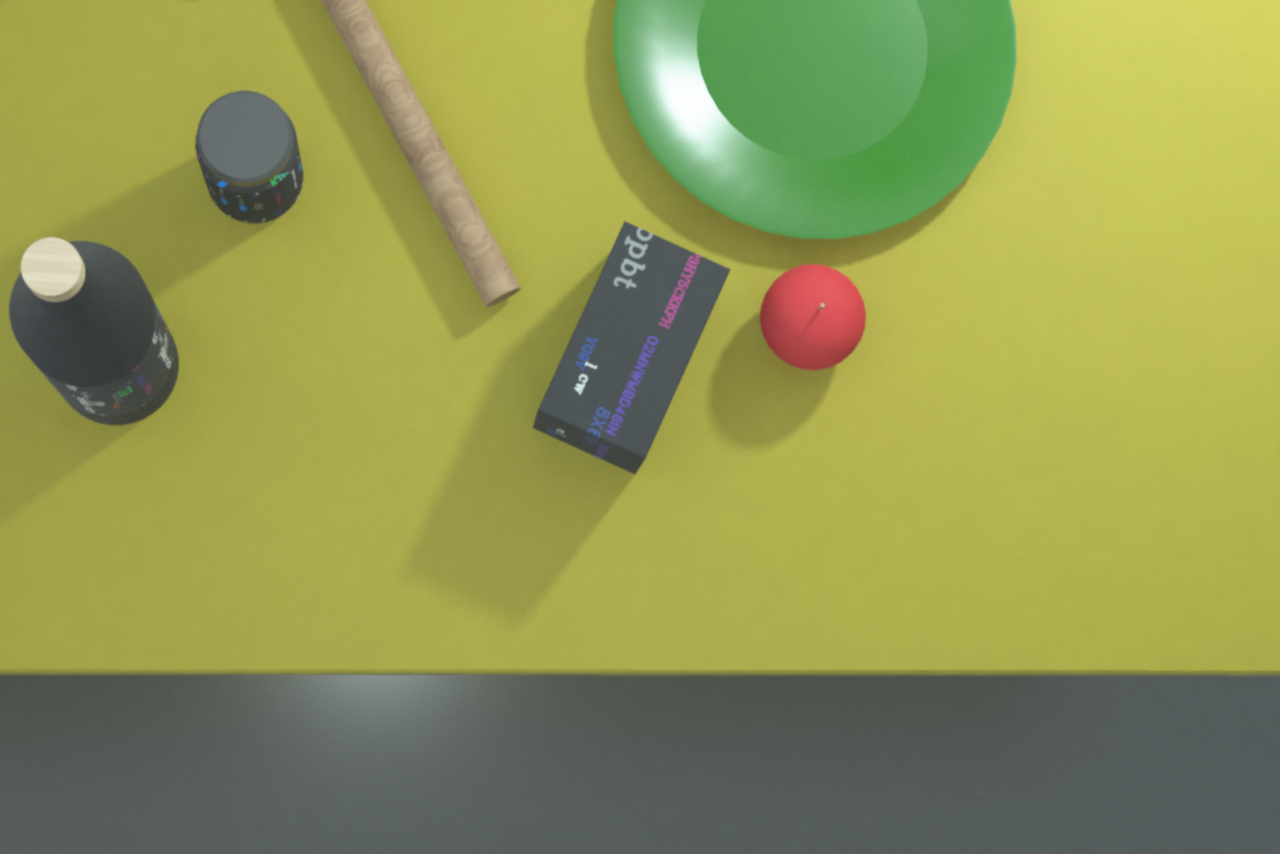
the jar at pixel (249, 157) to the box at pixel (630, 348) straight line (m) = 0.25
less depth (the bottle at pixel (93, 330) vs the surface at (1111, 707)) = bottle at pixel (93, 330)
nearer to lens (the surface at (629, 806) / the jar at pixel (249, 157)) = jar at pixel (249, 157)
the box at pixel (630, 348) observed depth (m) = 1.60
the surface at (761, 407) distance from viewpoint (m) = 1.68
